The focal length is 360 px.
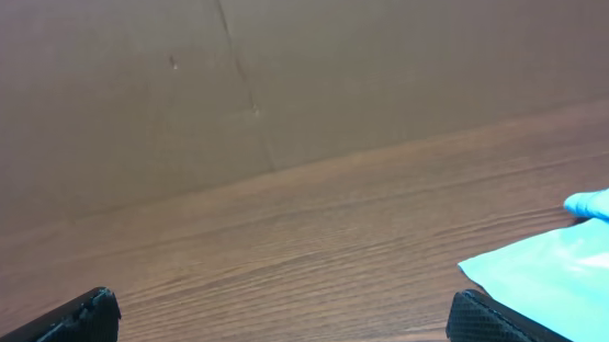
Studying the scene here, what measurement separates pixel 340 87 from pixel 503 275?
0.367 meters

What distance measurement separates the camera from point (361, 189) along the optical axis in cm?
51.4

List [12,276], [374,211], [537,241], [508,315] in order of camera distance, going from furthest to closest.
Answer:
1. [12,276]
2. [374,211]
3. [537,241]
4. [508,315]

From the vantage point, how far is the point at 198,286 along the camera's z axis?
40.5cm

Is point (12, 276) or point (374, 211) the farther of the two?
point (12, 276)

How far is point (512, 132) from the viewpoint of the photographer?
21.72 inches

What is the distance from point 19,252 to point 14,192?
0.428ft

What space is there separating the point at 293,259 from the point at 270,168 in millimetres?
264

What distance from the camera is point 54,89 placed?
22.58 inches

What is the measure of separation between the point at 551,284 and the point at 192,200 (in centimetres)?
52.1

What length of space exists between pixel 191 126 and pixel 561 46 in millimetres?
593

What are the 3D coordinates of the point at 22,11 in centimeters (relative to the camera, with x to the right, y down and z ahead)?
(-43.3, -24.5, 51.9)

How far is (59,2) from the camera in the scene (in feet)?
1.691

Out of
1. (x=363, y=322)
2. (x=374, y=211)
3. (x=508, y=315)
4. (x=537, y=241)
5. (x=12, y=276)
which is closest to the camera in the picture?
(x=508, y=315)

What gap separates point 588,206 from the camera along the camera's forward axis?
0.325 metres

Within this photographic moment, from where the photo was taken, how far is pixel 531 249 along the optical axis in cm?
33.2

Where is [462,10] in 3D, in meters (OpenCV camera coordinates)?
(0.229, -0.234, 0.533)

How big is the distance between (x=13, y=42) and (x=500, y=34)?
0.756 m

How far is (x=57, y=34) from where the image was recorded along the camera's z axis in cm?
53.5

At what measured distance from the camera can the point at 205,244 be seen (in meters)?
0.483

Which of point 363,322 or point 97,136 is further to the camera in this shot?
point 97,136

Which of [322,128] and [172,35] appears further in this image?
[322,128]

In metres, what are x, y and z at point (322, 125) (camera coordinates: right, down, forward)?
(0.028, -0.077, 0.610)
